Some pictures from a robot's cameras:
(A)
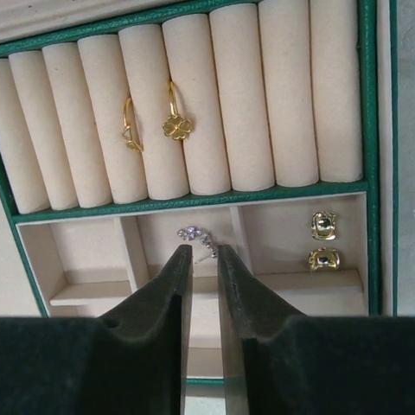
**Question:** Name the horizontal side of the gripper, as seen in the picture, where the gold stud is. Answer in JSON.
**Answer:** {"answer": "right"}

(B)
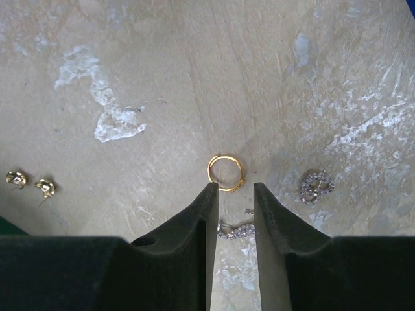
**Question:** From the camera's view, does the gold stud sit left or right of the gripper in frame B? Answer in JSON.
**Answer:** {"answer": "left"}

